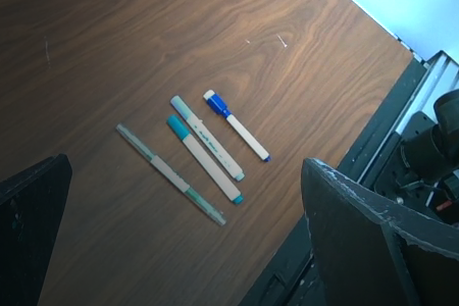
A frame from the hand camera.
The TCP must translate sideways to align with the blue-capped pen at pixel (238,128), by 4.9 centimeters right.
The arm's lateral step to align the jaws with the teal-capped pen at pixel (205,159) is 0.9 centimeters right.
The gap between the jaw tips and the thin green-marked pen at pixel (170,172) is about 27.9 centimeters.
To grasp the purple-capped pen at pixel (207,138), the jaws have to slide right.
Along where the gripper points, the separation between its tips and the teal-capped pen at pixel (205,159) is 16.7 centimeters.
